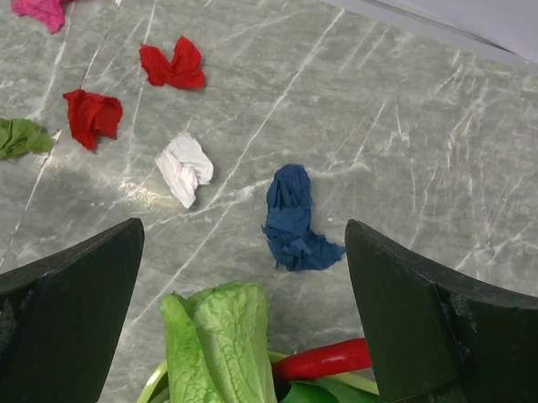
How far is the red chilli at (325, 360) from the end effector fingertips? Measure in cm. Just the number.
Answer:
17.9
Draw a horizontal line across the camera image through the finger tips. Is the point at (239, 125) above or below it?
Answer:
above
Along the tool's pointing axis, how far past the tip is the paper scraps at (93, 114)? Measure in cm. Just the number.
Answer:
23.2
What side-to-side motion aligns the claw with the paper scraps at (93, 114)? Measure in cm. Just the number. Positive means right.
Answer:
-17.8
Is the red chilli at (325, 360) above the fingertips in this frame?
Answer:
no
